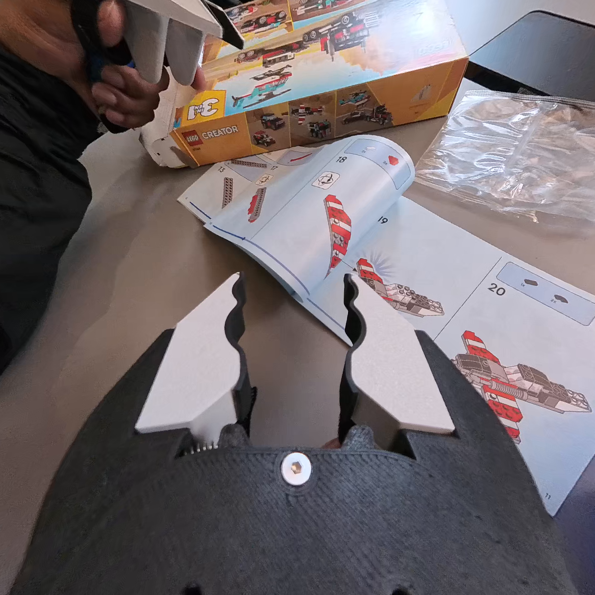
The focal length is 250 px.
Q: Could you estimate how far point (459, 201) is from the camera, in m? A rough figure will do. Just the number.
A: 0.20
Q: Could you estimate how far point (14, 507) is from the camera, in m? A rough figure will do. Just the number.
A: 0.19
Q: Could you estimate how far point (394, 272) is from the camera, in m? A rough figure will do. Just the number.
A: 0.19
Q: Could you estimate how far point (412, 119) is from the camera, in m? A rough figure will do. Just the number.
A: 0.24
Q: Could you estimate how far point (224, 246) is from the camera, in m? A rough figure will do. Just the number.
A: 0.24
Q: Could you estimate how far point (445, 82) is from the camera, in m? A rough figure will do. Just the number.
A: 0.21
